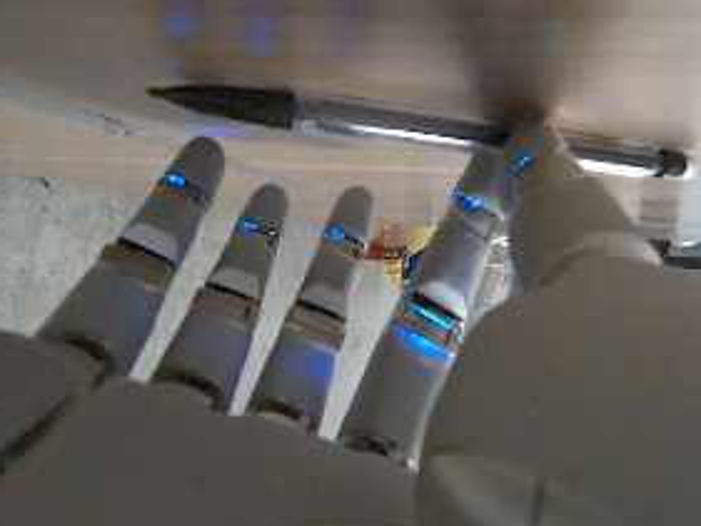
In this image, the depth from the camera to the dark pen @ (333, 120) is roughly 13.4 centimeters.
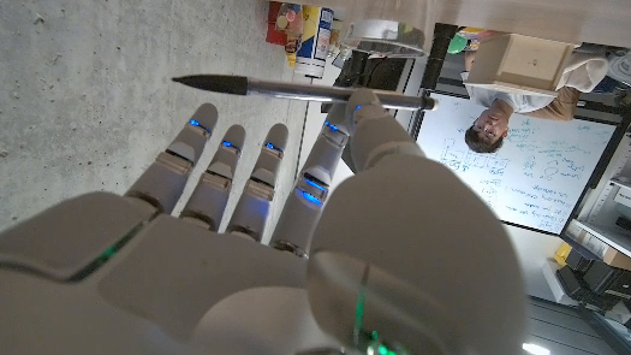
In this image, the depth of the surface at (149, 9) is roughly 41.6 centimeters.
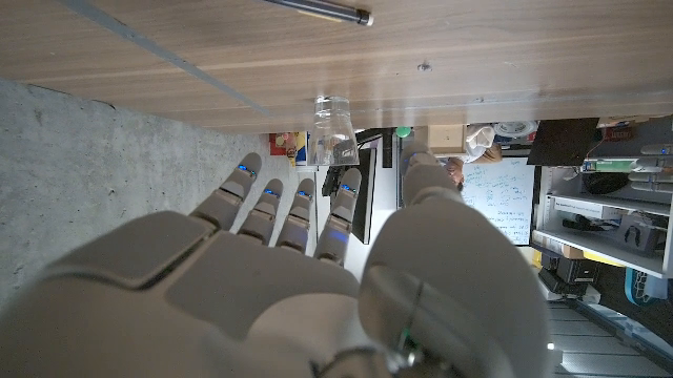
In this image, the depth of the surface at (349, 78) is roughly 30.6 centimeters.
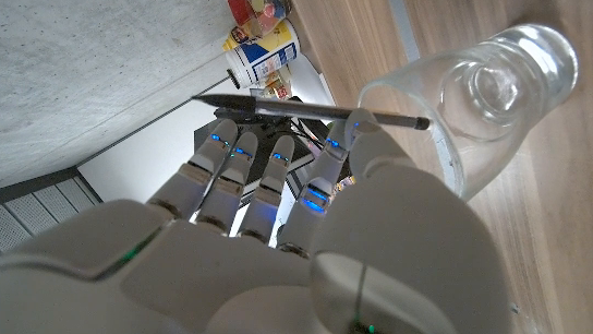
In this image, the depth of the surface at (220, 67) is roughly 160.0 centimeters.
